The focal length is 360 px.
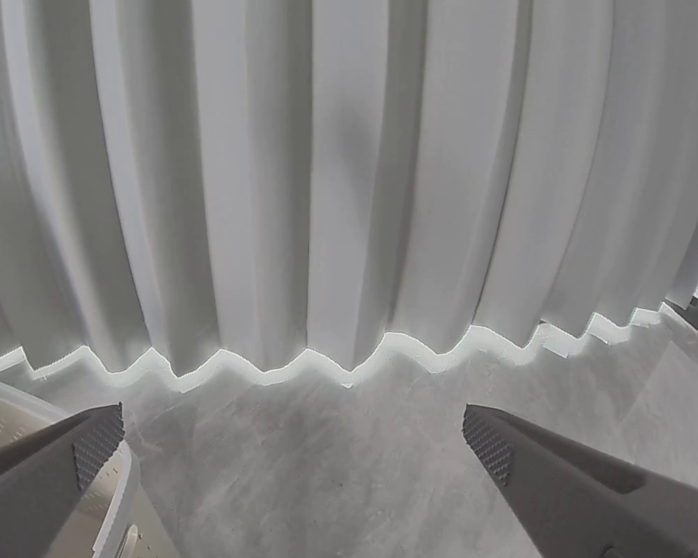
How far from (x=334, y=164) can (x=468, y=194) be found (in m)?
0.279

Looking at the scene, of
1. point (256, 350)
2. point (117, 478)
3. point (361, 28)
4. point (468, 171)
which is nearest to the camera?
point (117, 478)

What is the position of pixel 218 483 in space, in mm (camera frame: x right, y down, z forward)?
(-230, 395, 616)

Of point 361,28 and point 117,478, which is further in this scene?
point 361,28

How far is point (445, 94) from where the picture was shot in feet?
2.071

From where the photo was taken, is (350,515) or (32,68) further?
(350,515)

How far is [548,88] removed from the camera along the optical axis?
0.644 metres

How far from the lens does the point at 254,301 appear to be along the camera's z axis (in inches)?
28.95

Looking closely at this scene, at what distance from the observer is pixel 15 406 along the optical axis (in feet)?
1.064

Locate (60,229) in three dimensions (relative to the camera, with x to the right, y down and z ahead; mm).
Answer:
(-549, -81, 554)

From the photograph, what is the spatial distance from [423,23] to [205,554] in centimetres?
99.9

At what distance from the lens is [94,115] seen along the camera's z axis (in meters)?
0.511

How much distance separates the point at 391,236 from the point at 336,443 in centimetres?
43.7

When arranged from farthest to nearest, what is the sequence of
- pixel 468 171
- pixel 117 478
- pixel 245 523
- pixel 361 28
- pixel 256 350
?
pixel 256 350
pixel 468 171
pixel 245 523
pixel 361 28
pixel 117 478

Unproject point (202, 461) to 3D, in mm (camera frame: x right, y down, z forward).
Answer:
(-276, 371, 651)

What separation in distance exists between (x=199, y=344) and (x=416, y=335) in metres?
0.532

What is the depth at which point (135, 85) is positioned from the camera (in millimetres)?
455

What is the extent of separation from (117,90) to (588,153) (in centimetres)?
91.8

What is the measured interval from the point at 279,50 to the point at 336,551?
0.832 metres

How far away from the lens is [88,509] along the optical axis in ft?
1.516

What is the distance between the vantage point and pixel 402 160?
664mm

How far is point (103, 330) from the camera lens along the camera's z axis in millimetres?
700

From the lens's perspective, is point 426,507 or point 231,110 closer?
point 231,110
